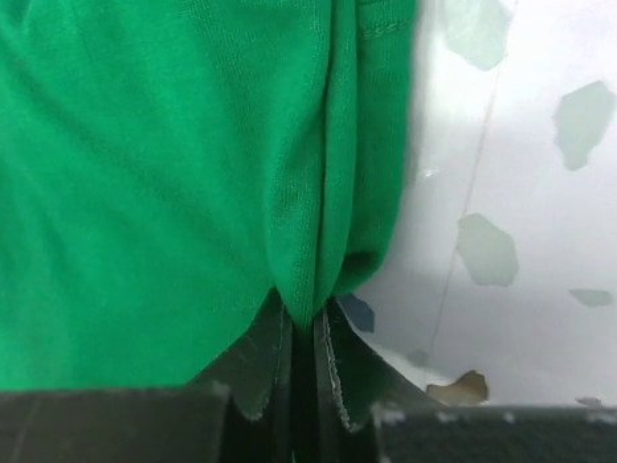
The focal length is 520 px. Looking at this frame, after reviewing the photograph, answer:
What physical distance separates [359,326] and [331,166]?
5.3 centimetres

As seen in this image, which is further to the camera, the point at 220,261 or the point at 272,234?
the point at 220,261

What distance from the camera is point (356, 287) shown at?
135mm

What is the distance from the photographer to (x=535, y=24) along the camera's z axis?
98 mm

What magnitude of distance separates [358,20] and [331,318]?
2.53 inches

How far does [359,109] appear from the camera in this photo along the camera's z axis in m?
0.116

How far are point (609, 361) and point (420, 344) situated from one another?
0.147ft

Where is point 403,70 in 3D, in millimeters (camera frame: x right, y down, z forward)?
(20, -34, 111)

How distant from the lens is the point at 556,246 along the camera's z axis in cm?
11.1

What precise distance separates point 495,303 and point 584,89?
0.169ft

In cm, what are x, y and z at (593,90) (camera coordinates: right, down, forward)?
(5.4, -2.6, 9.7)

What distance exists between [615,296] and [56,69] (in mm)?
148

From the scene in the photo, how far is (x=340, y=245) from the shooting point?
0.401ft

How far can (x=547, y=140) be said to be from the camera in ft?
0.343

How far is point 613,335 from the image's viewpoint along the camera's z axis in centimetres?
11.2

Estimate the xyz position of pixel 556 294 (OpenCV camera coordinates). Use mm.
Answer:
(55, 14, 115)

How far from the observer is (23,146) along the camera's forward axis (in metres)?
0.164

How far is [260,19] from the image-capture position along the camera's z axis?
0.112 m

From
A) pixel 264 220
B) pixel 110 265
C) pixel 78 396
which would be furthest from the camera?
pixel 110 265

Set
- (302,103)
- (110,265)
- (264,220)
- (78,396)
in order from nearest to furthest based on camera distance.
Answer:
(78,396)
(302,103)
(264,220)
(110,265)

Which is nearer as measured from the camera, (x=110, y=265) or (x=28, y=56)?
(x=28, y=56)

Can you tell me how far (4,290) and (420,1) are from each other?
0.643 ft
